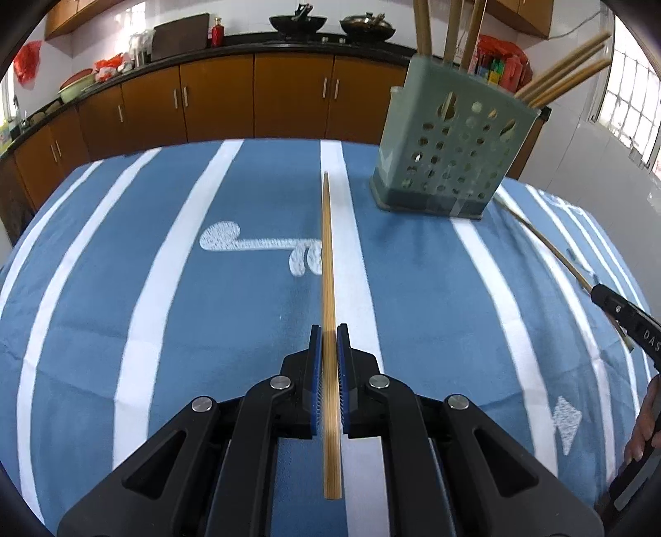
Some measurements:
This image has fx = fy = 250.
> which is nearer, the surface at <146, 193> or the surface at <160, 415>
Answer in a sentence.
The nearer to the camera, of the surface at <146, 193> and the surface at <160, 415>, is the surface at <160, 415>.
> Work out how far the surface at <160, 415> is from the surface at <502, 188>. Give it in inches. Answer in a sentence.
The vector from the surface at <160, 415> to the surface at <502, 188> has a length of 18.5 inches.
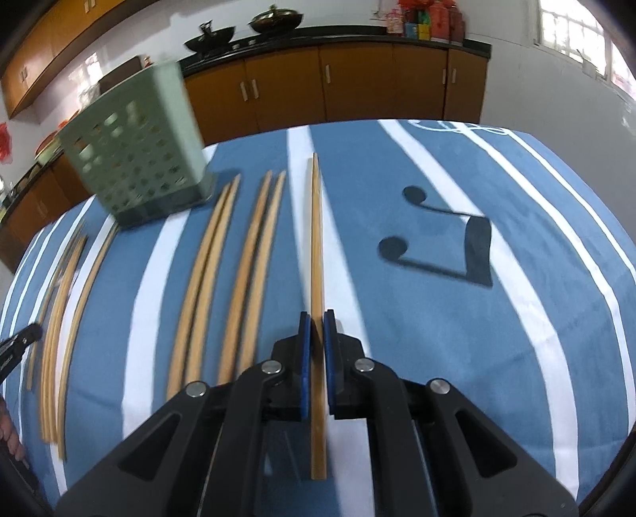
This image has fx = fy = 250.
> which is nearer, the surface at <302, 255> or the surface at <466, 109>
Answer in a sentence.
The nearer to the camera, of the surface at <302, 255> and the surface at <466, 109>, is the surface at <302, 255>.
> Work out how far the surface at <405, 105> is from the surface at <351, 282>. Give it in inches. Answer in a sentence.
The vector from the surface at <405, 105> to the surface at <351, 282> has a length of 58.5 inches.
